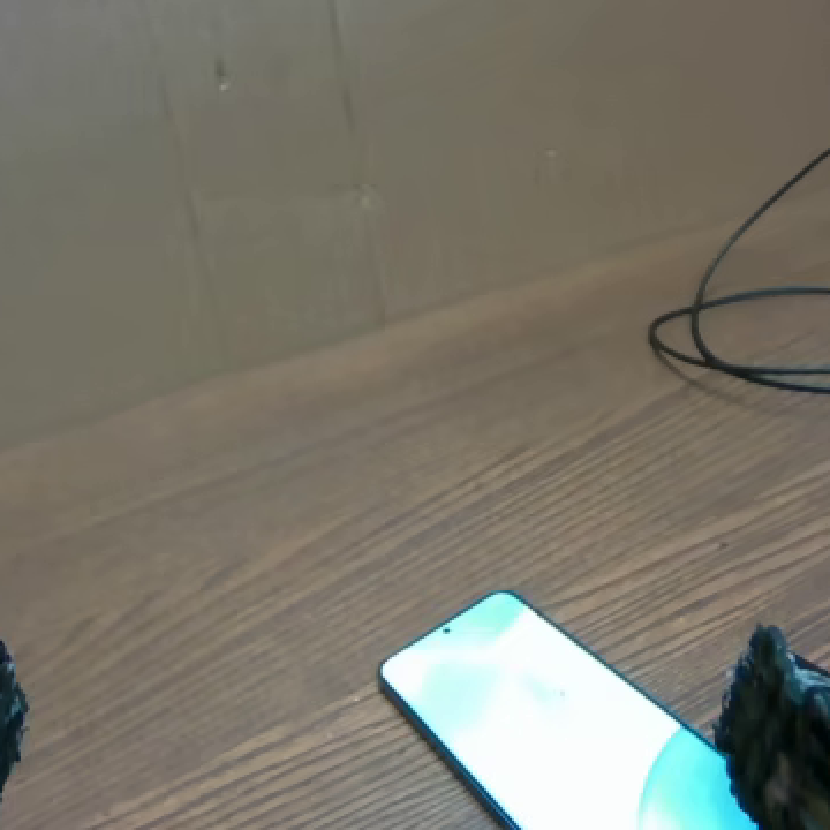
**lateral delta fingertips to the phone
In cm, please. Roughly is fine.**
Right by 7 centimetres.

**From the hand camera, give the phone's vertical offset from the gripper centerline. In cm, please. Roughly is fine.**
Down by 15 centimetres.

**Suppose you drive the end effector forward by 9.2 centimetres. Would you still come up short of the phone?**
Yes.

